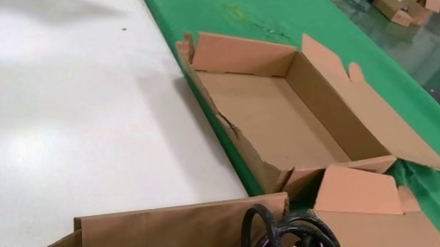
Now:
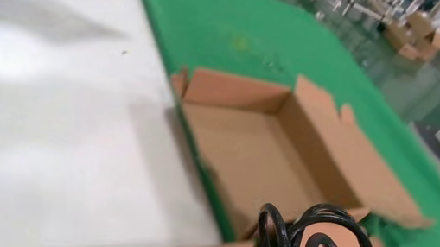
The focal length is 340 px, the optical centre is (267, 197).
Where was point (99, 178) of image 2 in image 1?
[119, 149]
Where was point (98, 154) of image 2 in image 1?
[114, 126]
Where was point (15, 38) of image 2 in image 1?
[12, 22]
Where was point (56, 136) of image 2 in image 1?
[69, 112]
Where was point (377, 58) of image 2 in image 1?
[371, 29]
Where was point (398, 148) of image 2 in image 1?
[411, 102]
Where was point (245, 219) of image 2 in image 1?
[275, 171]
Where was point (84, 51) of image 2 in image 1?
[83, 30]
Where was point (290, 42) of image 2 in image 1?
[286, 9]
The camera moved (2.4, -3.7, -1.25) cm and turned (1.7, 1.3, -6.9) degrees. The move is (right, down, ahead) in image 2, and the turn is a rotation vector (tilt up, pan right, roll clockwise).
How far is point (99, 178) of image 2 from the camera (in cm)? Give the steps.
In image 1: (119, 149)
Lens distortion: small
With the camera's turn undone = (119, 149) rotated by (-1.7, -1.3, 6.9) degrees = (117, 141)
Parallax in y = 141 - 178 = -37 px
Pixels from centre = 141 - 197 = -56 px
Depth = (focal length * move down - pixels from centre * move ahead) / parallax = (340 * (-3.7) - (-56) * (-1.25)) / (-37) = (-1258 - 70) / (-37) = -1328 / (-37) = 35.9 cm
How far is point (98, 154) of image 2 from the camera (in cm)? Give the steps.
In image 1: (114, 126)
Lens distortion: small
With the camera's turn undone = (114, 126) rotated by (-1.7, -1.3, 6.9) degrees = (115, 117)
Parallax in y = 117 - 154 = -37 px
Pixels from centre = 117 - 197 = -80 px
Depth = (focal length * move down - pixels from centre * move ahead) / parallax = (340 * (-3.7) - (-80) * (-1.25)) / (-37) = (-1258 - 100) / (-37) = -1358 / (-37) = 36.7 cm
